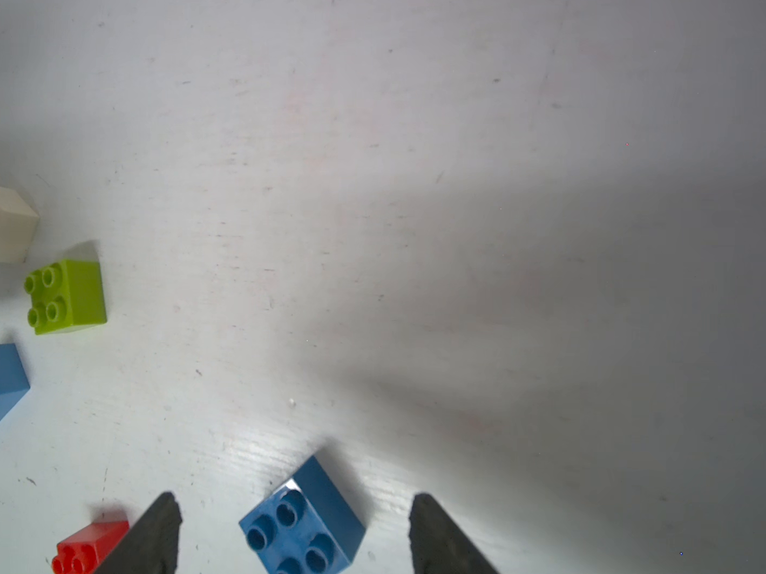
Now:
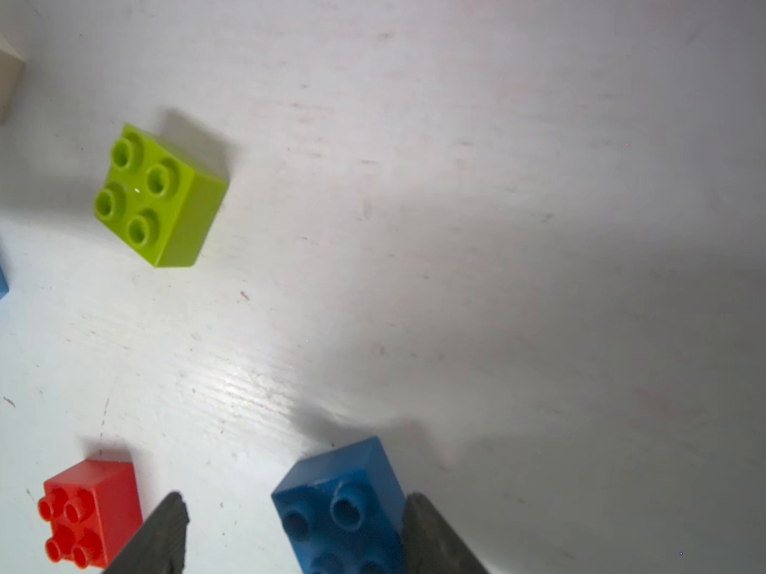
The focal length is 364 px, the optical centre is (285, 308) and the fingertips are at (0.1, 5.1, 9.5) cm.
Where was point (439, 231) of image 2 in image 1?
[317, 313]
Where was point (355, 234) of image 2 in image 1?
[266, 320]
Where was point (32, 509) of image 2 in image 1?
[48, 572]
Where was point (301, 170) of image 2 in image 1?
[227, 279]
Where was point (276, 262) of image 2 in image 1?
[217, 345]
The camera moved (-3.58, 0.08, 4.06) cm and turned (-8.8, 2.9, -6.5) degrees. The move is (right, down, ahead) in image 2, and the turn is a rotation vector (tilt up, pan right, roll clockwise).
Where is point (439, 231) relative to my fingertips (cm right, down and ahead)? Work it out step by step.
Same point in image 1: (317, 313)
Lens distortion: small
Without the rotation = (317, 313) rotated by (8.8, -2.9, 6.5) degrees = (301, 260)
Disparity in x = 301 - 439 = -138 px
Pixels from centre = 301 - 285 = 16 px
Depth = (focal length * move right - pixels from centre * move ahead) / disparity = (364 * (-3.58) - 16 * 4.06) / (-138) = (-1303.12 - 64.96) / (-138) = -1368.08 / (-138) = 9.9 cm
Right of the camera ≈ 4.2 cm
Down from the camera ≈ -1.9 cm
From the fingertips = (right, down, depth) - fingertips = (4.2, -1.9, 9.9) - (0.1, 5.1, 9.5) = (4.1, -7.0, 0.4) cm
Between the fingers? no
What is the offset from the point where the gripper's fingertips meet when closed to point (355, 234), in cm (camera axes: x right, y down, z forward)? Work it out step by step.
Same point in image 1: (266, 320)
Lens distortion: small
Without the rotation = (266, 320) rotated by (8.8, -2.9, 6.5) degrees = (249, 261)
Disparity in x = 249 - 355 = -106 px
Pixels from centre = 249 - 285 = -36 px
Depth = (focal length * move right - pixels from centre * move ahead) / disparity = (364 * (-3.58) - (-36) * 4.06) / (-106) = (-1303.12 - (-146.16)) / (-106) = -1156.96 / (-106) = 10.9 cm
Right of the camera ≈ 2.1 cm
Down from the camera ≈ -2.0 cm
From the fingertips = (right, down, depth) - fingertips = (2.1, -2.0, 10.9) - (0.1, 5.1, 9.5) = (2.0, -7.1, 1.4) cm
Between the fingers? no
